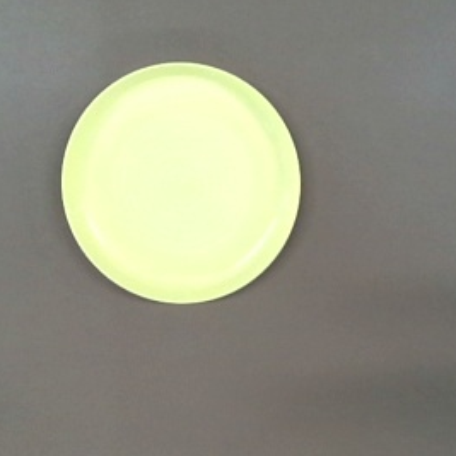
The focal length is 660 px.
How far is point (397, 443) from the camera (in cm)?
58.2
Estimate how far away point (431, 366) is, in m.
0.567
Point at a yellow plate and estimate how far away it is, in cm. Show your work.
Location: (180, 178)
Edges: (181, 64), (181, 303)
Size in the image = 303 - 64 = 239 px
True size ≈ 18.7 cm
Distance = focal length * true size / size in the image = 660 * 18.7 / 239 = 51.6 cm
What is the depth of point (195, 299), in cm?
54.5
